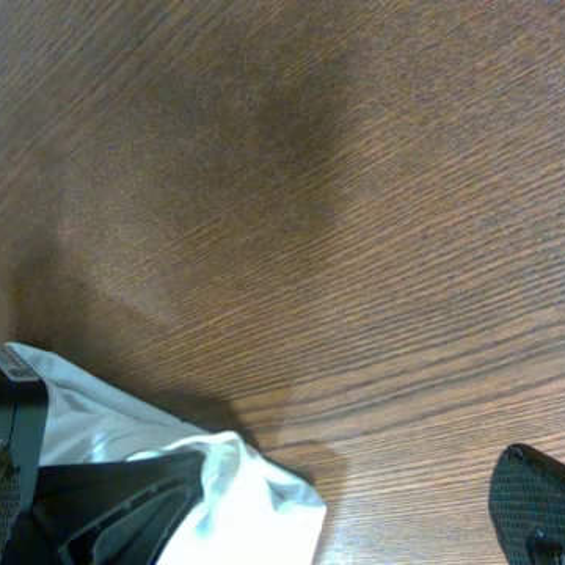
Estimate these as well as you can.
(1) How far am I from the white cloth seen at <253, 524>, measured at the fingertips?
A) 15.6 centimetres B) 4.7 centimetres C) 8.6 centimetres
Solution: A
